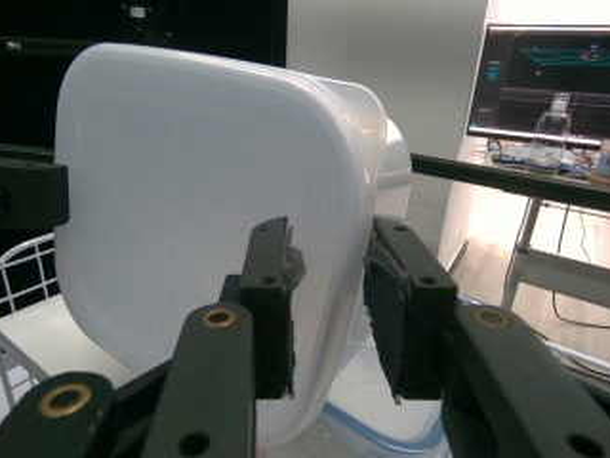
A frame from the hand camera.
Input: Between the container seen at (178, 191) and the spot at pixel (42, 77), which is further from where the shot was taken?
Output: The spot at pixel (42, 77).
Input: Can you estimate how far the spot at pixel (456, 130) is from the container seen at (178, 191)?
Output: ~142.9 cm.
Input: Out of the spot at pixel (513, 184) and the monitor seen at (597, 79), which is closer in?
Output: The spot at pixel (513, 184).
Input: Measure the monitor seen at (597, 79) to the spot at pixel (513, 184), straight line.
Output: ~63.5 cm.
